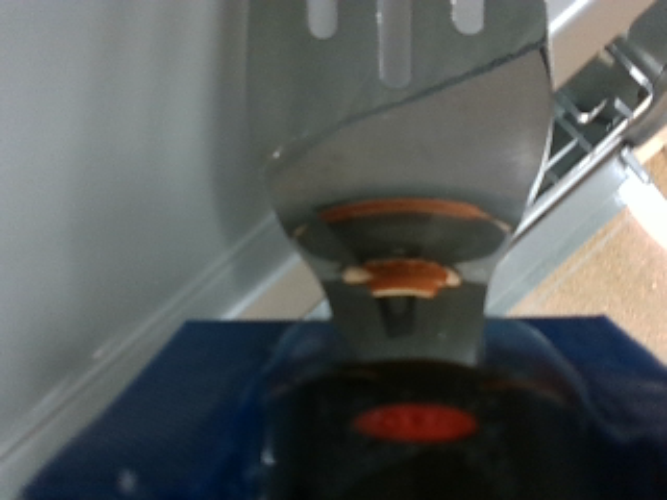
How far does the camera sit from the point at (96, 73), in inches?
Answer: About 5.4 in from the camera.
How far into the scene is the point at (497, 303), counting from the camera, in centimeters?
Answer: I'd estimate 30.8 cm.
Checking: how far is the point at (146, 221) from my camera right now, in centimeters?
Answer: Close to 13.1 cm.
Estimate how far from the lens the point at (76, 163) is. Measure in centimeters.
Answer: I'd estimate 13.4 cm.
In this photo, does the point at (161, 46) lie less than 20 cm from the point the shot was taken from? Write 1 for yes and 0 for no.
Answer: 1
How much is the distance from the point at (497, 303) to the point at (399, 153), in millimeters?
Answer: approx 224 mm
